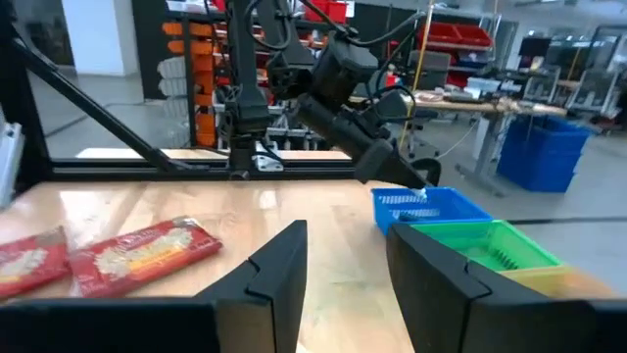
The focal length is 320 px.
How far forward until the jaws are level with the green basket located at <491, 241> in cm?
29.8 cm.
Which direction, left or right, aligns the end effector with the green basket located at <491, 241>?
Right.
How much up-down offset separates the green basket located at <491, 241> from the TCP's approach line in the tool frame in cm?
Down by 19.0 cm.
